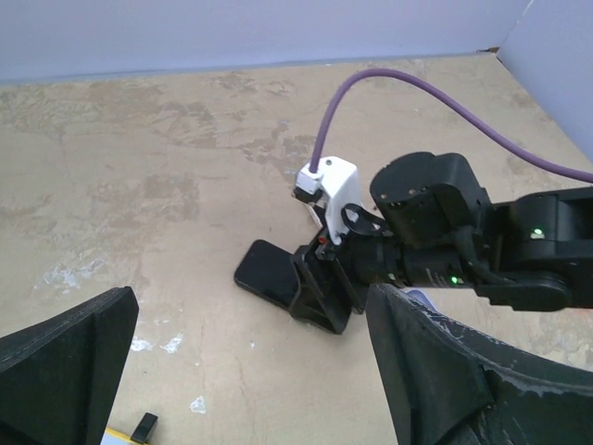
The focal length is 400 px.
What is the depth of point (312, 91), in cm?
70.2
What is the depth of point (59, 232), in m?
0.48
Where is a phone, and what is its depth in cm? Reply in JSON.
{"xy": [264, 275], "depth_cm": 48.3}
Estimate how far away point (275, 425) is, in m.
0.41
